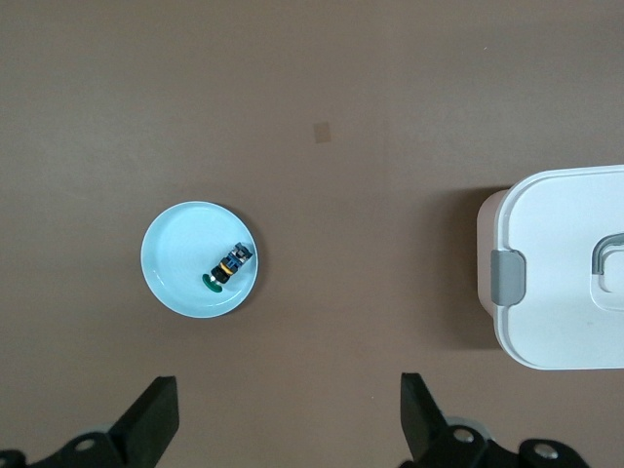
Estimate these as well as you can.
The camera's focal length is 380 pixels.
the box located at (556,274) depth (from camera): 17 in
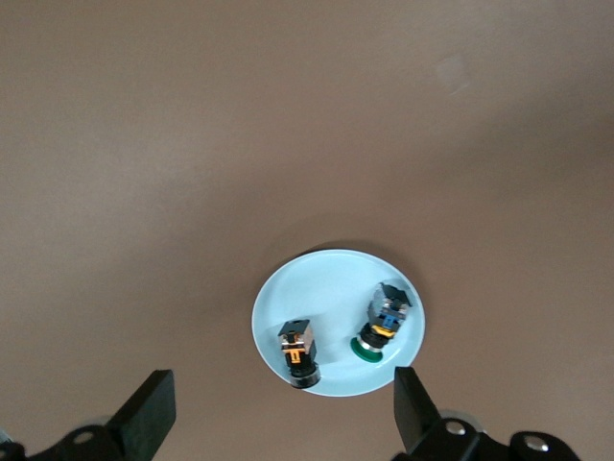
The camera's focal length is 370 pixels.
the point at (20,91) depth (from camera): 14 in
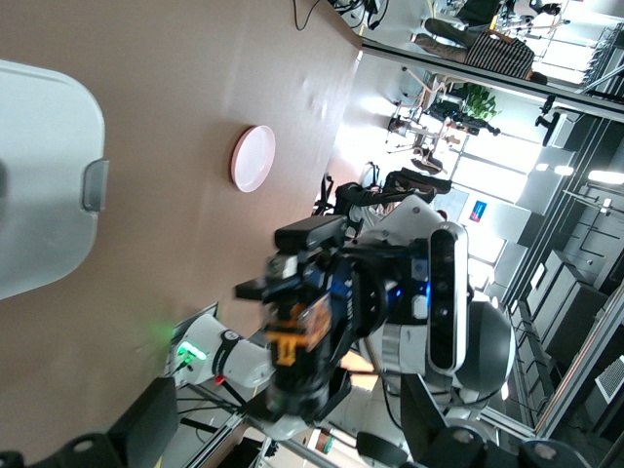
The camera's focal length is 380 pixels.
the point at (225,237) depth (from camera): 42 in
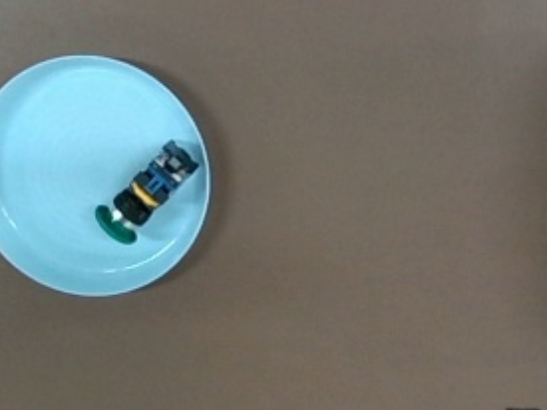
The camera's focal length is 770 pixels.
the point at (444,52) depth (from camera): 22 in
